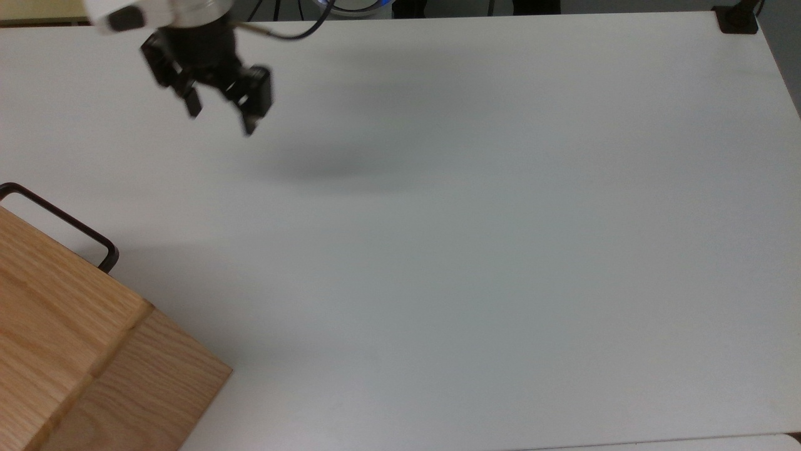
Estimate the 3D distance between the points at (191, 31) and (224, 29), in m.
0.03
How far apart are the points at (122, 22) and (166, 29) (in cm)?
4.2
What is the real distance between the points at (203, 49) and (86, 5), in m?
0.10
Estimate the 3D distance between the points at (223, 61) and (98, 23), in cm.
12.4
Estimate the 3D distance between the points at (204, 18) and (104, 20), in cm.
8.2
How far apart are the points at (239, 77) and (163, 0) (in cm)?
15.0
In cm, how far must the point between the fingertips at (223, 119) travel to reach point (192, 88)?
5.0
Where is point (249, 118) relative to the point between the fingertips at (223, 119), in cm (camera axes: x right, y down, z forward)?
4.1, 0.5, -3.2
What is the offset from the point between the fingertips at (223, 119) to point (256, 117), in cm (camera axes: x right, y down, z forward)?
4.7, 0.3, -2.6
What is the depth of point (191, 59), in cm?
55.1
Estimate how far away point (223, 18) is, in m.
0.55
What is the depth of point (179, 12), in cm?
49.6
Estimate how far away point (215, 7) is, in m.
0.51
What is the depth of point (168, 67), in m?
0.65
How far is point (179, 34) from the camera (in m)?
0.53
